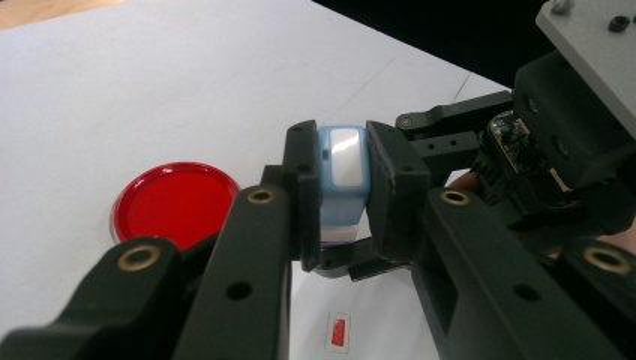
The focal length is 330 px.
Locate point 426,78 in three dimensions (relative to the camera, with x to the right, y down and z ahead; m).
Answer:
(0.135, -0.126, 0.403)

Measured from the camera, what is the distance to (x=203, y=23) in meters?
0.381

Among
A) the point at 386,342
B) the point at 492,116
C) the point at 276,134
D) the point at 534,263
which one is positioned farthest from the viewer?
the point at 276,134

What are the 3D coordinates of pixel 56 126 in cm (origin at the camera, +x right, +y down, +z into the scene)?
(-19.6, -4.0, 24.1)

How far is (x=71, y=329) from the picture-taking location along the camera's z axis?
1.70 inches

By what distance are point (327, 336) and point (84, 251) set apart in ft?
0.489

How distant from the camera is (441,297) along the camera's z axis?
0.076m

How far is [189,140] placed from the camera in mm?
260

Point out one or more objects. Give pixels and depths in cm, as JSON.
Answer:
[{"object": "red disc", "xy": [176, 203], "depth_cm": 20.6}]

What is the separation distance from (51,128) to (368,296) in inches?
10.15

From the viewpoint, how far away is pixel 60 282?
17.5cm

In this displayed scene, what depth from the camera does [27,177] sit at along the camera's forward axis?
0.691 ft

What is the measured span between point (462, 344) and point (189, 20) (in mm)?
426

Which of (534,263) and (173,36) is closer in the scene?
(534,263)

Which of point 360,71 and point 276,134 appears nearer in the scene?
point 276,134

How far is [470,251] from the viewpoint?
62mm

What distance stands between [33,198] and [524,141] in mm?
274

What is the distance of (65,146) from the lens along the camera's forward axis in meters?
0.232
